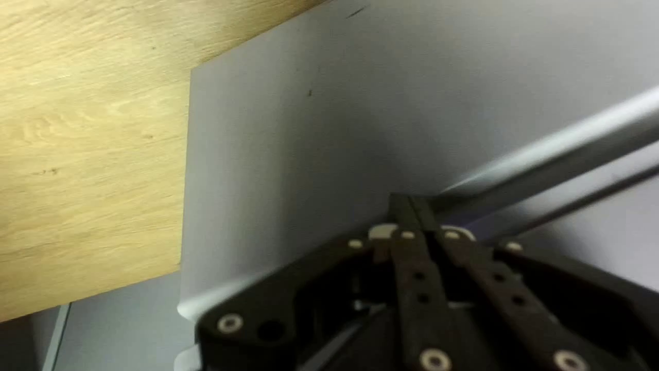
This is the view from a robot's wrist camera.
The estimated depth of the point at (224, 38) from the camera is 41.3 cm.
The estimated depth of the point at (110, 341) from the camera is 94.0 cm.
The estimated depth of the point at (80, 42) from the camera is 38.4 cm.
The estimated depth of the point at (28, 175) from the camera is 46.6 cm.
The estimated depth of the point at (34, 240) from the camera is 53.3 cm.
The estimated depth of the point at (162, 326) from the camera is 94.2 cm.
